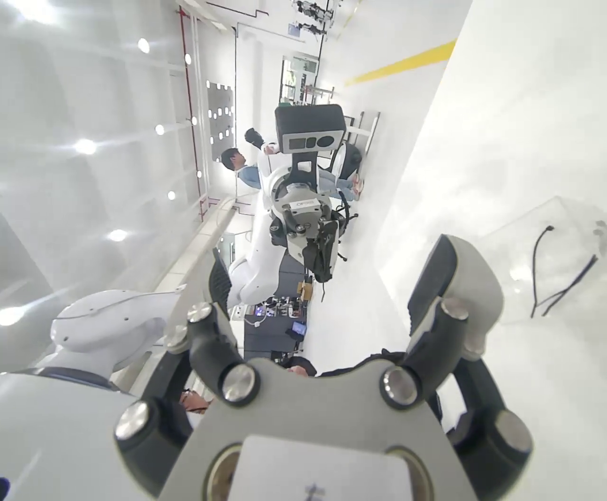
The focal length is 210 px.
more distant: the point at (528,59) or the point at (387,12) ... The point at (387,12)
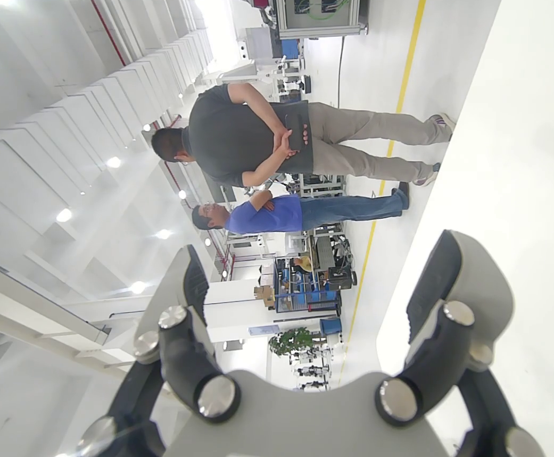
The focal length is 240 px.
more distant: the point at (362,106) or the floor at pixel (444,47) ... The point at (362,106)
